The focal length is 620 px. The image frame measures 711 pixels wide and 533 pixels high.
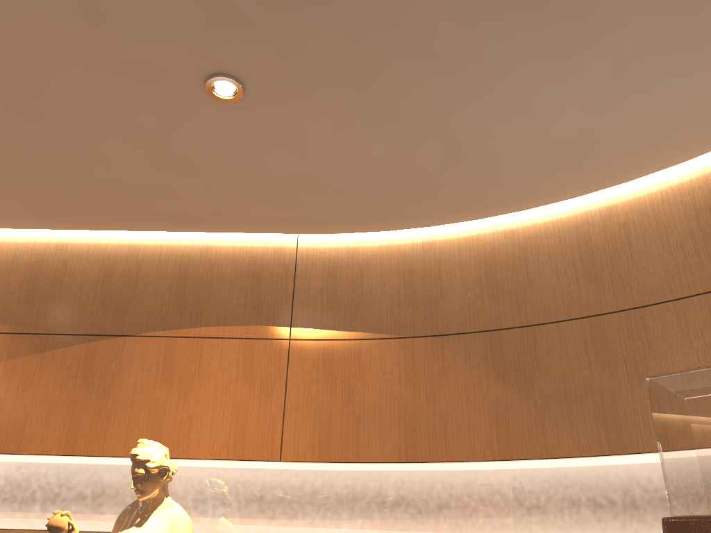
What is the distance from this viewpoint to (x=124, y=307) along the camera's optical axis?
13.2 feet

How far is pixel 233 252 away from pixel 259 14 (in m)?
1.98

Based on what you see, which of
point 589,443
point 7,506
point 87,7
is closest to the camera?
point 87,7

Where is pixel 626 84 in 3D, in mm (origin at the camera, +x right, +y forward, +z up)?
(1228, 2790, 826)

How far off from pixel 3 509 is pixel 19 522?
128mm

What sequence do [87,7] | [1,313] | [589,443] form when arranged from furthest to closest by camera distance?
[1,313], [589,443], [87,7]

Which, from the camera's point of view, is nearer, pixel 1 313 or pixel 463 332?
pixel 463 332

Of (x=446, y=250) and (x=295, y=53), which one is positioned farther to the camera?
(x=446, y=250)

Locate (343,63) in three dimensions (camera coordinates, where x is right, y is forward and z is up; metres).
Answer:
(-0.05, 2.72, 0.90)

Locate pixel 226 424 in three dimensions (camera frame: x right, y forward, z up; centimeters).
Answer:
(-77, 368, -94)

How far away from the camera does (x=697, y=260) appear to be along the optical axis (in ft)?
10.4

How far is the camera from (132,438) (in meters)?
3.64

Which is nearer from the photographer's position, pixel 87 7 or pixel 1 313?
pixel 87 7

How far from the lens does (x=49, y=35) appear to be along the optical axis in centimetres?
262

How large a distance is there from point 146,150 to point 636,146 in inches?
102

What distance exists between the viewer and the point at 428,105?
9.70 feet

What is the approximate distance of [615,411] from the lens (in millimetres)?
3154

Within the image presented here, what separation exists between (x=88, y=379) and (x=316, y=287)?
1526 mm

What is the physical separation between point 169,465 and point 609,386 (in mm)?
2249

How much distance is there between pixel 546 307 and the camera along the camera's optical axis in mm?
3569

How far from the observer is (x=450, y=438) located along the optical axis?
3.48 metres

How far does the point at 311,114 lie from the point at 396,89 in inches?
17.6

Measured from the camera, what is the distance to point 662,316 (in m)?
3.19
